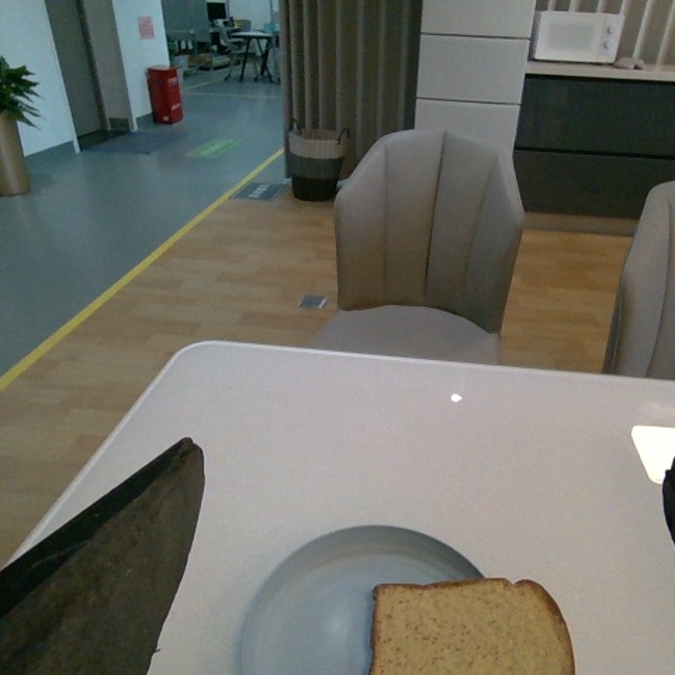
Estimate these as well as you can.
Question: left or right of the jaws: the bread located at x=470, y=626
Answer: right

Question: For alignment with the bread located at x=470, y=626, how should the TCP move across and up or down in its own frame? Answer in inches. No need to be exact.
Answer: 2 inches to the right; 12 inches down

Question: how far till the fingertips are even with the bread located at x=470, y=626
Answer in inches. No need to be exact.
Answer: around 7 inches

